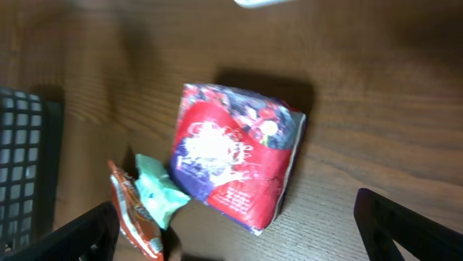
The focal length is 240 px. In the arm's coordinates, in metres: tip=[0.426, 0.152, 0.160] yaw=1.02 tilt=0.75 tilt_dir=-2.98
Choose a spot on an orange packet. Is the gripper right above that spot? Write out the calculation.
Orange packet: at (140, 229)
Where the gripper would land: (315, 180)
Gap right in the picture ≈ -0.232 m
Gap up in the picture ≈ -0.078 m
Picture right, in the arm's axes = (cos(yaw), sin(yaw)) = (cos(1.02), sin(1.02)) = (0.523, 0.852)
Picture up, in the arm's axes = (-sin(yaw), cos(yaw)) = (-0.852, 0.523)
Move = gap right * picture right + gap up * picture up = -0.232 * (0.523, 0.852) + (-0.078) * (-0.852, 0.523) = (-0.055, -0.238) m
Target = tip + move = (0.426, 0.152) + (-0.055, -0.238) = (0.371, -0.086) m
Distance to move = sqrt((-0.055)^2 + (-0.238)^2) = 0.244 m
Lined up (within 0.02 m)? 0.244 >= 0.02, so no
